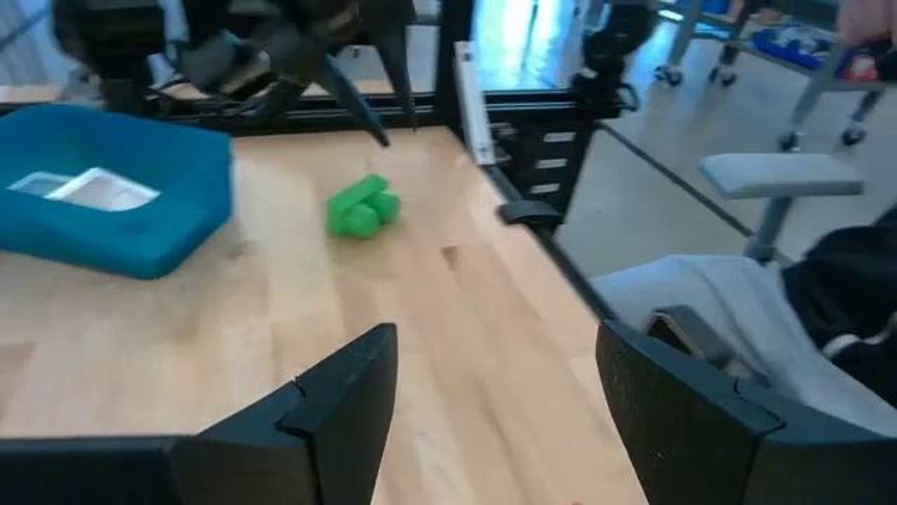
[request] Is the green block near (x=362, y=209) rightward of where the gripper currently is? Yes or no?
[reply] no
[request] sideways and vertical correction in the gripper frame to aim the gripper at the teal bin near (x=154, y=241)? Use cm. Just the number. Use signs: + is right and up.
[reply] (-21.8, -4.2)
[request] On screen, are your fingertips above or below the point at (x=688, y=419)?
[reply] above
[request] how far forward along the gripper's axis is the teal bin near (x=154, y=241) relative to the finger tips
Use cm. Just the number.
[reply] 20.1
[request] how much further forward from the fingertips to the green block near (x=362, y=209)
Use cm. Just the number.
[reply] 27.8
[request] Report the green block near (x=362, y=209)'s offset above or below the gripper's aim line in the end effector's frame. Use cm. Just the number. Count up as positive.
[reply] -3.8
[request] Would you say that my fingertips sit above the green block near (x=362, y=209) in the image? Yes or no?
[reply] no
